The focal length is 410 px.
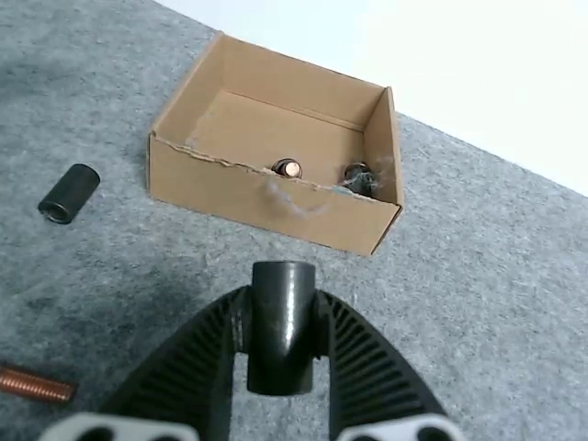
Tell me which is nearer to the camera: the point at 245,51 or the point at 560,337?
the point at 560,337

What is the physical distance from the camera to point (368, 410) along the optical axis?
0.266 ft

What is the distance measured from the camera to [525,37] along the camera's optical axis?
36.7cm

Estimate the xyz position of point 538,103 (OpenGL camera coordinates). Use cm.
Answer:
(22.2, 11.2, -39.5)

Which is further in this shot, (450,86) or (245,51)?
(450,86)

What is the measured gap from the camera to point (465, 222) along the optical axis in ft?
1.102

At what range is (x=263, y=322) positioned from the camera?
11.9 cm

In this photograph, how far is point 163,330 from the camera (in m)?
0.204

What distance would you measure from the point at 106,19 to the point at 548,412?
1.559 feet

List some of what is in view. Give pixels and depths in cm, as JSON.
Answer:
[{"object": "black sleeve", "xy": [280, 355], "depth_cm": 11.6}, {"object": "cardboard box", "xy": [265, 197], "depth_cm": 24.5}]

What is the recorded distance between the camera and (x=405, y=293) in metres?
0.265

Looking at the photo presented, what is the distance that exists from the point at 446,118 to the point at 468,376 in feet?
0.928

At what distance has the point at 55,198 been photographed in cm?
22.3

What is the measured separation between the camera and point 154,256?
232 mm

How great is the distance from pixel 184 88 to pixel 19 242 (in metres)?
0.129

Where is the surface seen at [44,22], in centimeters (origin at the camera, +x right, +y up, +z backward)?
(-23.0, 17.6, -36.5)

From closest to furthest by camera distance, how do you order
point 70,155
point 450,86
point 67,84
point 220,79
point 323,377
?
point 323,377 < point 70,155 < point 67,84 < point 220,79 < point 450,86

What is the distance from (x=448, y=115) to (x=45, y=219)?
37.0cm
